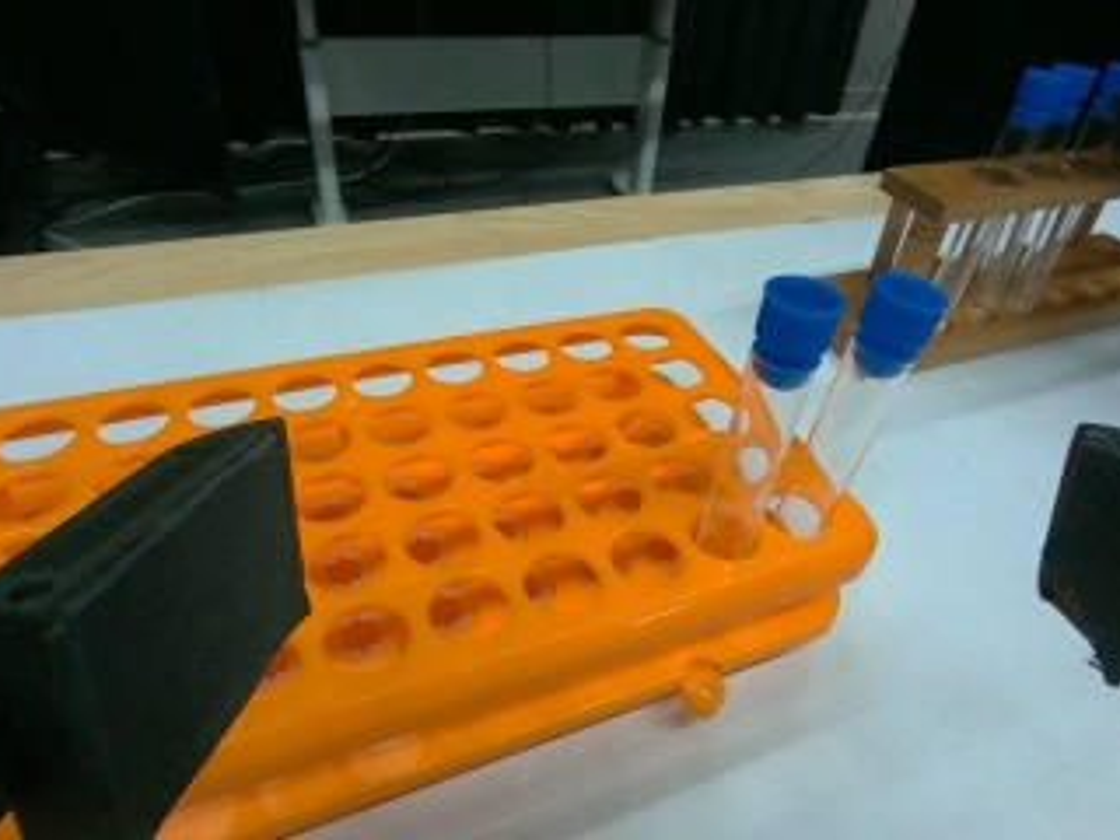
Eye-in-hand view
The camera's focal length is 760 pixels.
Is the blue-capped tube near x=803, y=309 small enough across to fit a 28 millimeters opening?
yes

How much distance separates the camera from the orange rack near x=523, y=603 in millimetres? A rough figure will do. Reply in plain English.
That's 172 millimeters.

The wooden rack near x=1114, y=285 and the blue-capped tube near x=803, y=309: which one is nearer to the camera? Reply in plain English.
It looks like the blue-capped tube is nearer.

